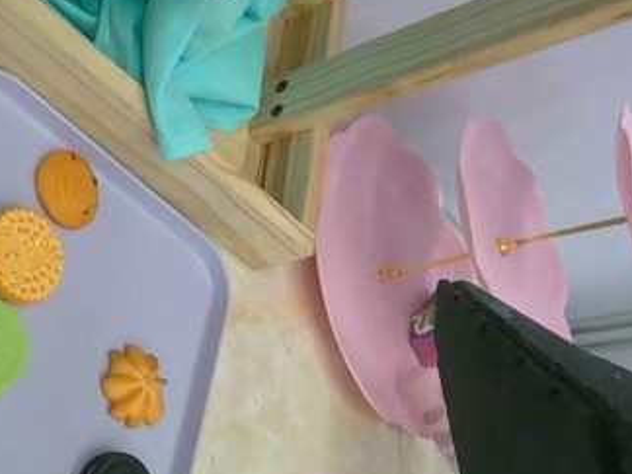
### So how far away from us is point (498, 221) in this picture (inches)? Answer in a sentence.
From the viewpoint of this photo, point (498, 221) is 26.7 inches away.

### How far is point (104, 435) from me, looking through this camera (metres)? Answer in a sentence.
From where the picture was taken, point (104, 435) is about 0.433 metres away.

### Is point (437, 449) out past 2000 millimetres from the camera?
No

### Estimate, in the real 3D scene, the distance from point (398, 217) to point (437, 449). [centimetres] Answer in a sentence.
The straight-line distance between point (398, 217) and point (437, 449) is 19.8 centimetres.

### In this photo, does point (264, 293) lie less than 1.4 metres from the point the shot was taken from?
Yes

